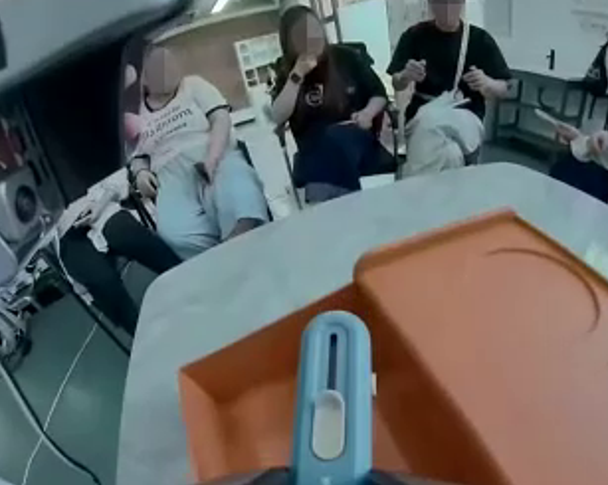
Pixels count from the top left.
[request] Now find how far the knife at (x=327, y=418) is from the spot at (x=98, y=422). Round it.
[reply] 1.47 m
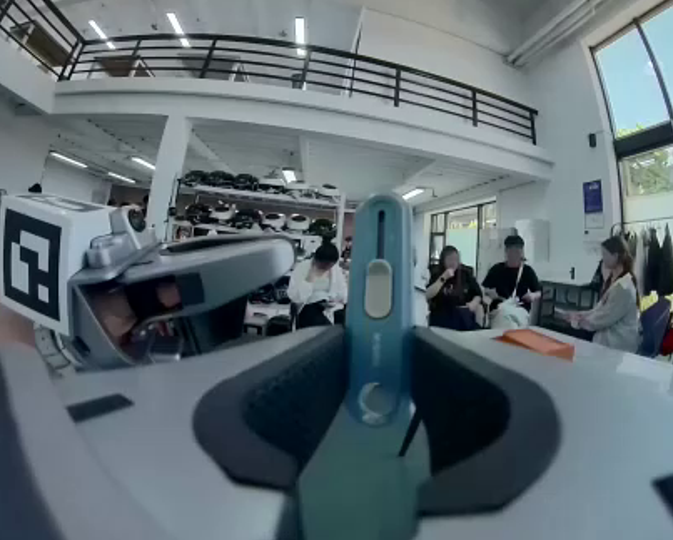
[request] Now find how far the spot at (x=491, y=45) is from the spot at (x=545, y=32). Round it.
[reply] 0.95 m
